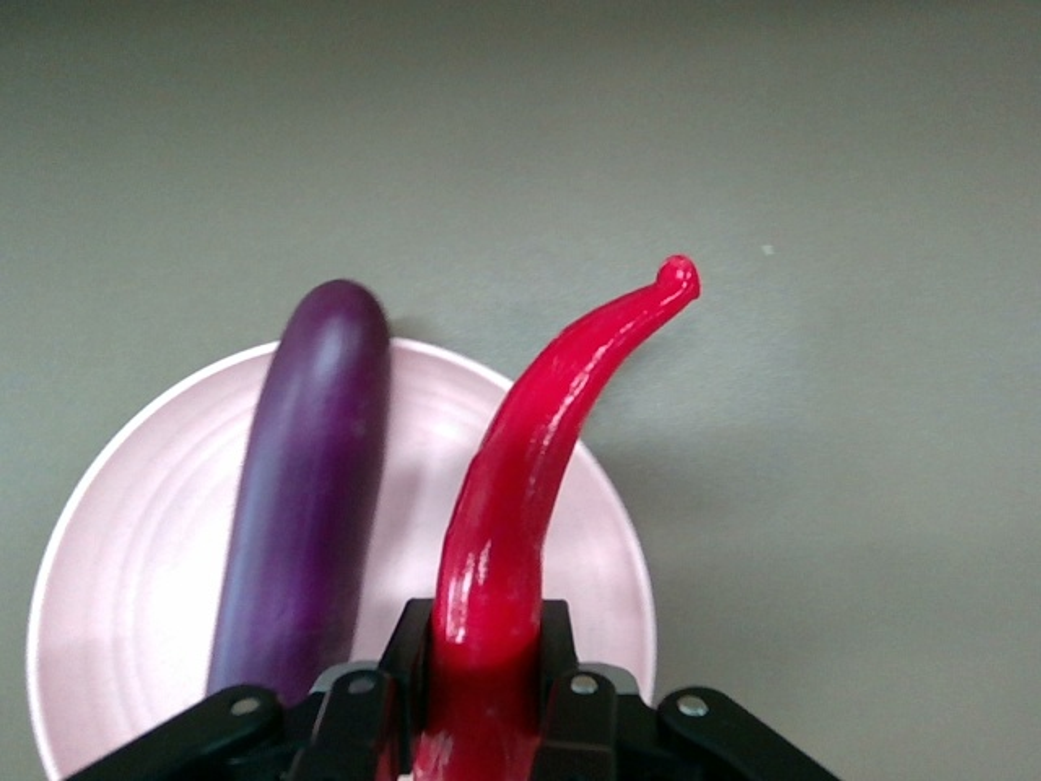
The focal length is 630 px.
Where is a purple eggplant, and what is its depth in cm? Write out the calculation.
Location: (313, 471)
Edge pixels: (242, 480), (374, 503)
Apparent span = √((374 - 242)² + (503 - 480)²) = 134 px
Physical span ≈ 3.8 cm
Depth = focal length · physical span / apparent span = 630 · 3.8 / 134 = 17.9 cm
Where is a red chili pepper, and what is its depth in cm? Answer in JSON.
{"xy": [482, 703], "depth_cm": 12.4}
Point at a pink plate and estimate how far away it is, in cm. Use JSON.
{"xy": [127, 584], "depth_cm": 21.0}
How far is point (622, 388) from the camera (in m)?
0.229
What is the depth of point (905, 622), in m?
0.224
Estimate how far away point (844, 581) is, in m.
0.225
